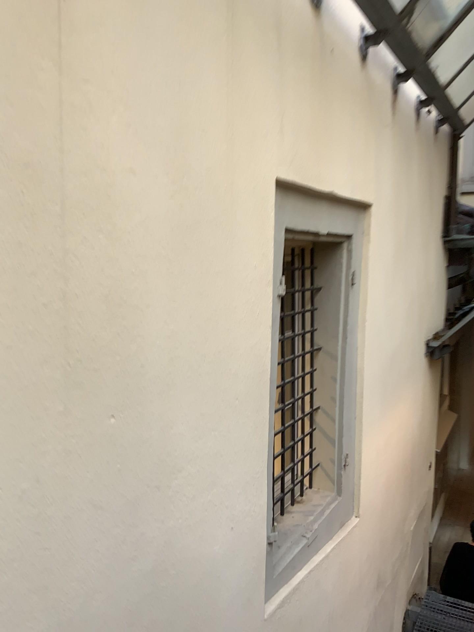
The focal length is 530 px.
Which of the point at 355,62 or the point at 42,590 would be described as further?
the point at 355,62

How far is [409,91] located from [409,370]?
1.89 m

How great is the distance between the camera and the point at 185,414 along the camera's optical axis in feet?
4.66

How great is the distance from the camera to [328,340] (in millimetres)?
2801

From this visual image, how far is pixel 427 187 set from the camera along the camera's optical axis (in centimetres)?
402

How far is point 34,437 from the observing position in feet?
3.23

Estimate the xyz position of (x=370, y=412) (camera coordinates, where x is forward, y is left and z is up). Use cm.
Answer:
(306, -77, -57)

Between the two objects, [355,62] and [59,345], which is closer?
[59,345]

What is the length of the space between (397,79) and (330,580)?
2.67m

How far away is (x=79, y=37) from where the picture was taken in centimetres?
100

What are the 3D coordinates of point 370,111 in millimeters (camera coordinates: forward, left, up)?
(2639, -664, 1018)

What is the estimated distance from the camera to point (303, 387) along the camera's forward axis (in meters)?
2.62

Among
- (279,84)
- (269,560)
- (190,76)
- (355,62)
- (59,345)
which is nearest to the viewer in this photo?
(59,345)

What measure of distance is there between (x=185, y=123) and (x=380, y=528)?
3.07 metres

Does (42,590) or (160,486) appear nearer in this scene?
(42,590)

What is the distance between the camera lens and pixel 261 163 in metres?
1.69

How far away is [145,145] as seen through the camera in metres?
1.19

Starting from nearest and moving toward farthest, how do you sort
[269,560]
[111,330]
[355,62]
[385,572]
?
[111,330] < [269,560] < [355,62] < [385,572]

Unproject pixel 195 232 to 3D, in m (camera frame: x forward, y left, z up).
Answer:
(1.39, 0.11, 0.22)

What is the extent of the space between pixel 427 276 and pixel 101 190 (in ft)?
11.9

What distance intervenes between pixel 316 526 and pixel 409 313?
5.74ft

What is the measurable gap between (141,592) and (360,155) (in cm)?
210

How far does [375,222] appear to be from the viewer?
2857mm
